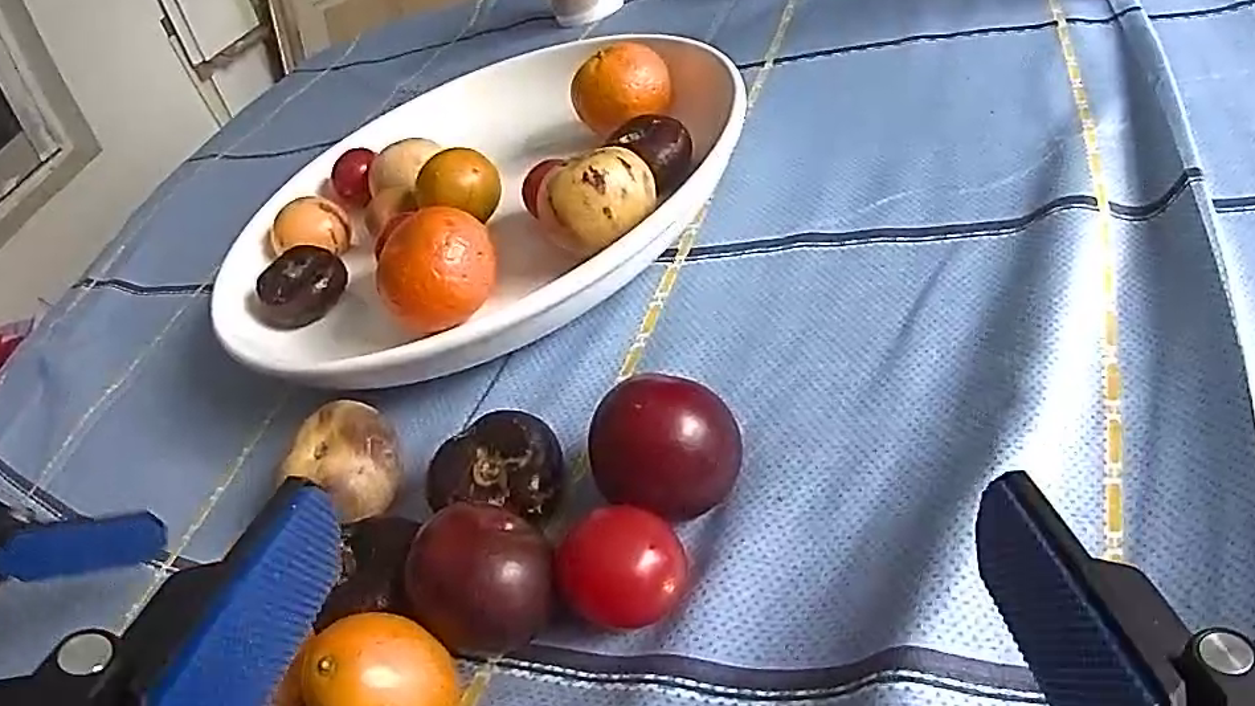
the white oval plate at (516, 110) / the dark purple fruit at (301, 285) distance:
7 inches.
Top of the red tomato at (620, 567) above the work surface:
1 inch.
